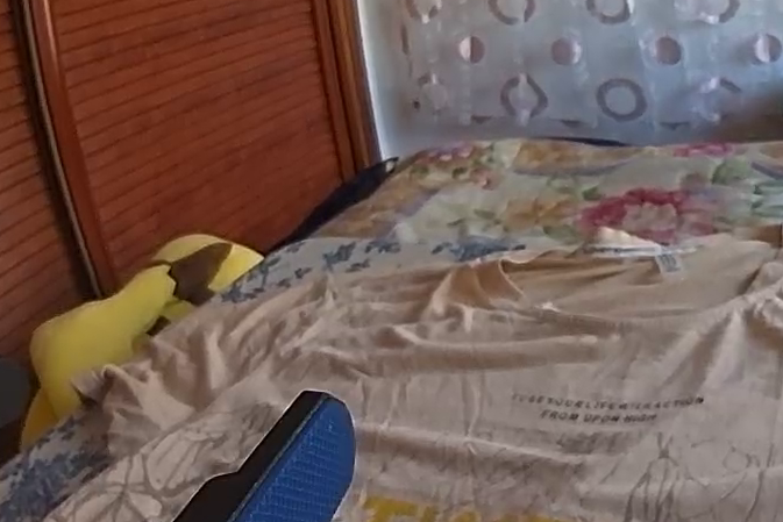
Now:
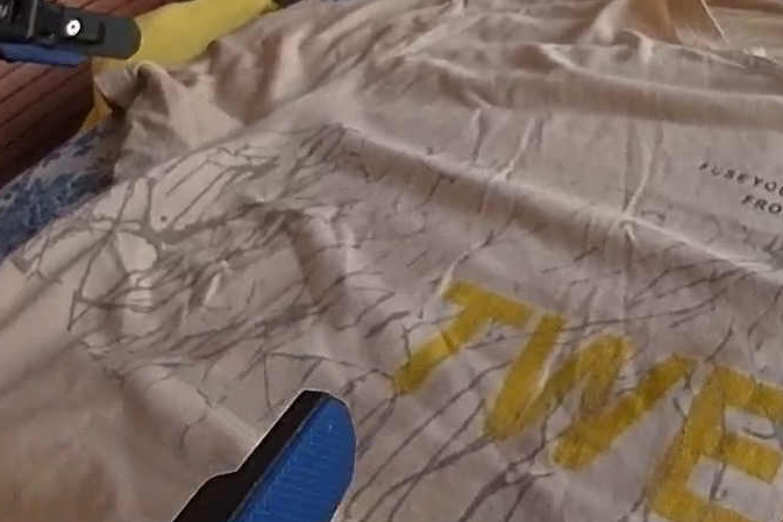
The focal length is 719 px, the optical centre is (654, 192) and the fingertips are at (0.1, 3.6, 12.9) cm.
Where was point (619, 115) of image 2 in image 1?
[454, 370]
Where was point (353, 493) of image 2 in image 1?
out of view
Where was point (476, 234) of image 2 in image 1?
[375, 465]
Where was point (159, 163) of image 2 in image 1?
[145, 442]
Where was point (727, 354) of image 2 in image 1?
[535, 507]
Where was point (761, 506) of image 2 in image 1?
out of view
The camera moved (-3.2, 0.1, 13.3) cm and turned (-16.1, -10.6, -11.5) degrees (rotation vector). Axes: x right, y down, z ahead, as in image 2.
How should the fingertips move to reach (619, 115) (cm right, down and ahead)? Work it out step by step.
Same point in image 1: (454, 370)
Lens distortion: too large to triangulate
Depth ≈ 28.7 cm
Right of the camera = (x - centre x) · depth / focal length = (619 - 654) · 28.7 / 719 = -1.4 cm
Down from the camera = (y - centre y) · depth / focal length = (115 - 192) · 28.7 / 719 = -3.1 cm
From the fingertips = (right, down, depth) - fingertips = (-1.4, -3.1, 28.7) - (0.1, 3.6, 12.9) = (-1.5, -6.7, 15.8) cm
Would the fingertips close on that exact spot? no
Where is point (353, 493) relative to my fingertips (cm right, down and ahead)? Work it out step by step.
Same point in image 1: out of view, so can't triangulate
Depth ≈ 14.7 cm
Right of the camera ≈ -7.0 cm
Down from the camera ≈ 7.1 cm
From the fingertips = (right, down, depth) - fingertips = (-7.0, 7.1, 14.7) - (0.1, 3.6, 12.9) = (-7.1, 3.5, 1.8) cm
Would the fingertips close on that exact spot? no
